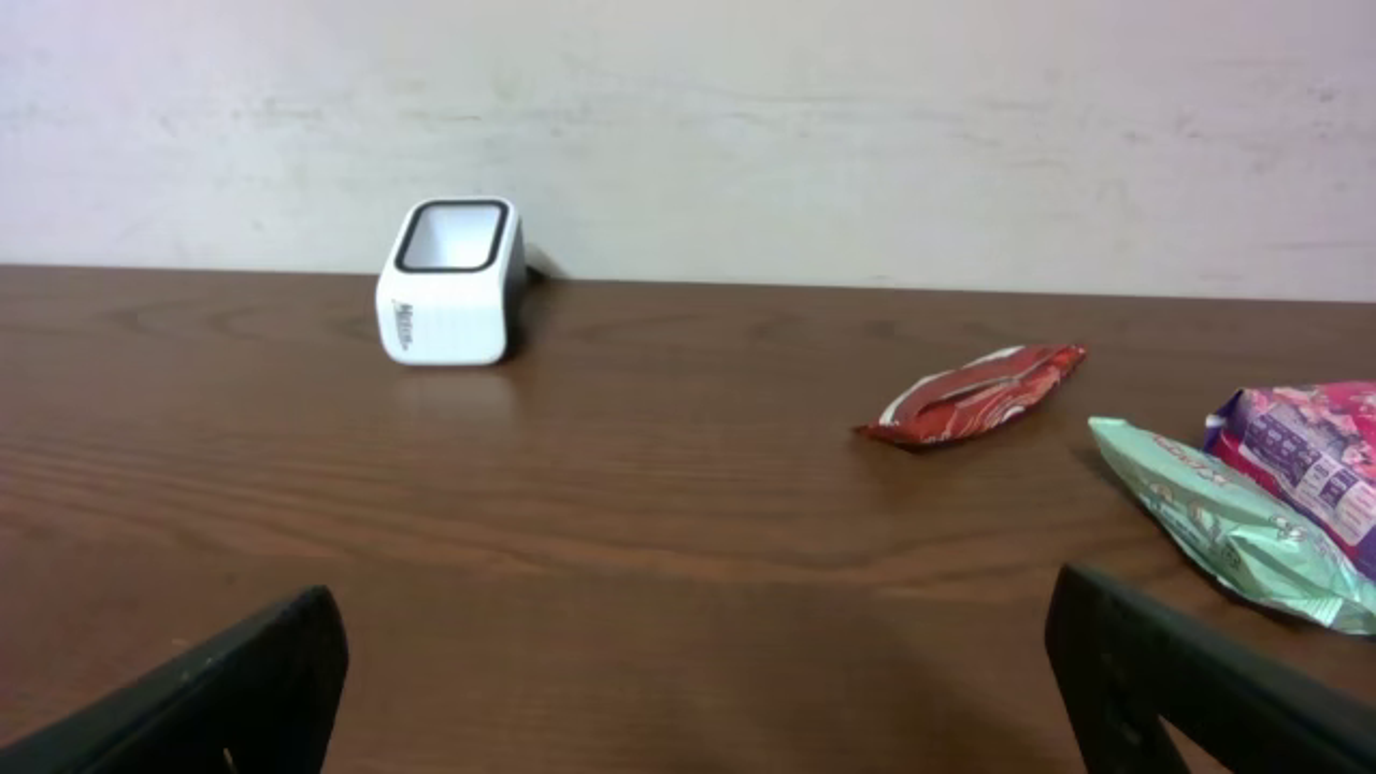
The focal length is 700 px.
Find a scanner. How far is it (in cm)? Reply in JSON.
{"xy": [450, 280], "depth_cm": 46.7}
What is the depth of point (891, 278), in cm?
60.2
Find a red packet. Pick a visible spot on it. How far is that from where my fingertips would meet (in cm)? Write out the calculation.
Where the fingertips would meet: pixel (680, 640), depth ~ 9.5 cm
Red packet: pixel (972, 396), depth ~ 40.6 cm
Forward = object depth - fingertip depth = 40.6 - 9.5 = 31.1 cm
Right of the fingertips ~ 17.0 cm
Down from the fingertips ~ -2.7 cm
Total distance = sqrt(forward**2 + right**2 + down**2) = sqrt(31.1**2 + 17.0**2 + (-2.7)**2) = 35.5 cm
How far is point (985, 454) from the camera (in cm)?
39.7
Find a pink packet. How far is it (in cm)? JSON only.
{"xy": [1312, 456], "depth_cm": 33.0}
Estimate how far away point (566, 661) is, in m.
0.283
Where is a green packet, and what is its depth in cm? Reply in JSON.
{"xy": [1222, 523], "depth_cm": 29.0}
